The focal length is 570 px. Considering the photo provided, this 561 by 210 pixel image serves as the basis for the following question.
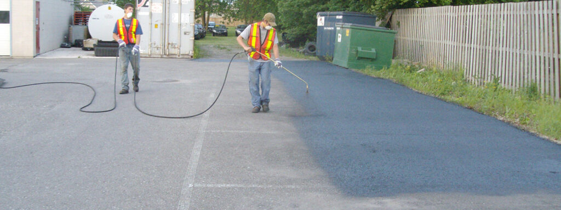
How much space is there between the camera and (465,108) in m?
10.4

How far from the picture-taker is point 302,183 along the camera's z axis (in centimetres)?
544

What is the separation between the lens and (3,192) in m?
4.92

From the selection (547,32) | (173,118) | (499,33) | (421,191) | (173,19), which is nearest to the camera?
(421,191)

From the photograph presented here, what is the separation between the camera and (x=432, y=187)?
5.38 meters

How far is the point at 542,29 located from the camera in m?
10.6

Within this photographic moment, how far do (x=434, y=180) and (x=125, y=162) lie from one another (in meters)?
3.20

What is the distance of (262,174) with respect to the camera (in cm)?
571

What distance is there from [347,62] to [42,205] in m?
13.8

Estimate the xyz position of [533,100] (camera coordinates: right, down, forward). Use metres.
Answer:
(4.61, -0.07, 10.32)

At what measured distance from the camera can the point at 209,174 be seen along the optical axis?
5629 millimetres

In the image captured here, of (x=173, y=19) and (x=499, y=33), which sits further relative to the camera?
(x=173, y=19)

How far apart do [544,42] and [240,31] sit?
141 ft

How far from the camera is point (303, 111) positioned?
9500mm

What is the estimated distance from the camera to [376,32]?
17344 mm

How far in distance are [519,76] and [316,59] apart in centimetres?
1170

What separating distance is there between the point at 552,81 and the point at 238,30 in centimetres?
4500

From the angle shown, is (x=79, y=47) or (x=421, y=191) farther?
(x=79, y=47)

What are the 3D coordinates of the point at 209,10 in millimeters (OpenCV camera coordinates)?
(-8045, -10696, 63688)

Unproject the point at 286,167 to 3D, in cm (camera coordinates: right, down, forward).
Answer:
(7, 66, 601)

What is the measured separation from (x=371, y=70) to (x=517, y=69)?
5827 mm

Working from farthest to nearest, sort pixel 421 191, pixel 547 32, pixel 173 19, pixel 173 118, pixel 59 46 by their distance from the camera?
pixel 59 46, pixel 173 19, pixel 547 32, pixel 173 118, pixel 421 191

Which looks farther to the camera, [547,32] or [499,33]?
[499,33]
